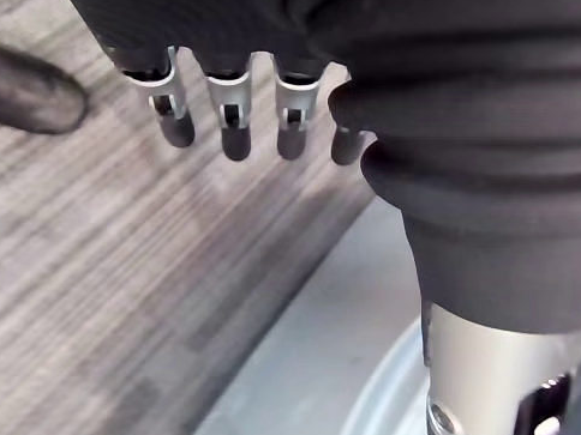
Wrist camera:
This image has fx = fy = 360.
> Looking at this photo, would you say the surface at column 349, row 373 is nearer to the camera than the surface at column 249, row 82? Reply YES or NO.
NO
> Please determine how far apart the surface at column 150, row 49 and the surface at column 11, row 114 are.
31.7 centimeters
> Find the distance between the surface at column 11, row 114 and the camera.
32.0 centimeters
> Tell me the distance from the camera to the surface at column 497, row 314.
6.9 centimeters
> What distance is the surface at column 364, row 427 from the camera at?
22.6 centimeters
> How far away from the viewer does the surface at column 150, row 49 sit?
9.6 centimeters
